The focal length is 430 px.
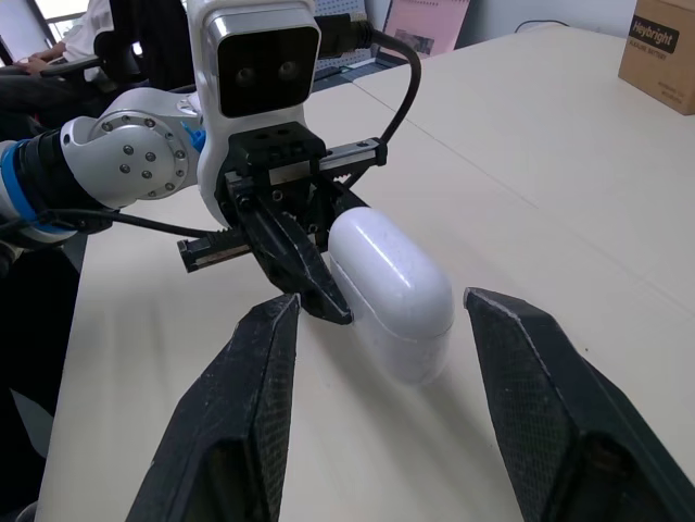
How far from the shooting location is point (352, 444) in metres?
0.226

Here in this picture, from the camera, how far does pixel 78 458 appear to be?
241mm

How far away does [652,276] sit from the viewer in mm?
288

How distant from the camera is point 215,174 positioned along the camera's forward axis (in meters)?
0.201

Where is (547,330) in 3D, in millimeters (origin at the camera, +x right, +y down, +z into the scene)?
(35, 12, 73)

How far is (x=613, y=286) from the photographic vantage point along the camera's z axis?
11.27 inches

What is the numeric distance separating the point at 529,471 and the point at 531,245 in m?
0.286

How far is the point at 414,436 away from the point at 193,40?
0.211 m

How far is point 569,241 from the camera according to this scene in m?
0.325

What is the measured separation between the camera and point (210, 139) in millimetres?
192

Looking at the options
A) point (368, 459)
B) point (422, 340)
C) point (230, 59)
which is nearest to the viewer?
point (422, 340)

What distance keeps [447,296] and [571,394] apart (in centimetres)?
4.7

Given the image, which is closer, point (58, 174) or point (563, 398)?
point (563, 398)

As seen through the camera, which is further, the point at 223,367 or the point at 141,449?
the point at 141,449

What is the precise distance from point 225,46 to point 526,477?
15.7cm

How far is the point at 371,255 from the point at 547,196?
30.8 cm

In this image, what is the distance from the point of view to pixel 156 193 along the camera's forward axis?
260 millimetres

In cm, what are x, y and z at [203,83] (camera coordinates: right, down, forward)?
(-5.9, -7.3, 17.0)

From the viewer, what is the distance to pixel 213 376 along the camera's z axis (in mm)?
68

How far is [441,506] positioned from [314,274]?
0.134 metres

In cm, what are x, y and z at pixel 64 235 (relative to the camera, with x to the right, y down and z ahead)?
(-18.2, -1.8, 26.9)

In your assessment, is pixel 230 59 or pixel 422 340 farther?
pixel 230 59

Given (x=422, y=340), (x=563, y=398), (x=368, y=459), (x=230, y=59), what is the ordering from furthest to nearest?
1. (x=368, y=459)
2. (x=230, y=59)
3. (x=422, y=340)
4. (x=563, y=398)
